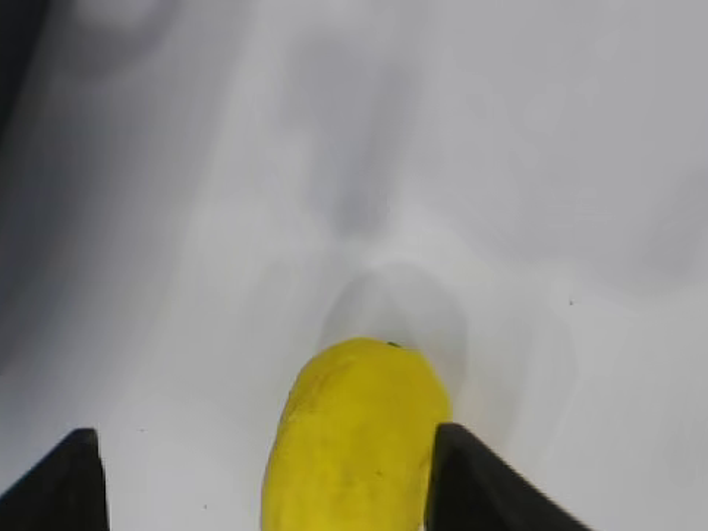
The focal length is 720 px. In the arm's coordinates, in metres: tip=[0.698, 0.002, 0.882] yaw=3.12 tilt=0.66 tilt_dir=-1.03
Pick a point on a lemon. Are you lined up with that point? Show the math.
Lemon: pixel (354, 470)
Spot straight below the gripper: (344, 456)
Offset right in the picture ≈ 0.002 m
Offset up in the picture ≈ -0.004 m
Picture right, in the arm's axes = (cos(yaw), sin(yaw)) = (cos(3.12), sin(3.12)) = (-1.000, 0.022)
Picture up, in the arm's axes = (-sin(yaw), cos(yaw)) = (-0.022, -1.000)
Move = offset right * picture right + offset up * picture up = 0.002 * (-1.000, 0.022) + (-0.004) * (-0.022, -1.000) = (-0.002, 0.004) m
Goal = tip + move = (0.698, 0.002) + (-0.002, 0.004) = (0.696, 0.006) m
Length of the move = sqrt((-0.002)^2 + 0.004^2) = 0.004 m
Lined up (within 0.02 m)? 0.004 < 0.02, so yes
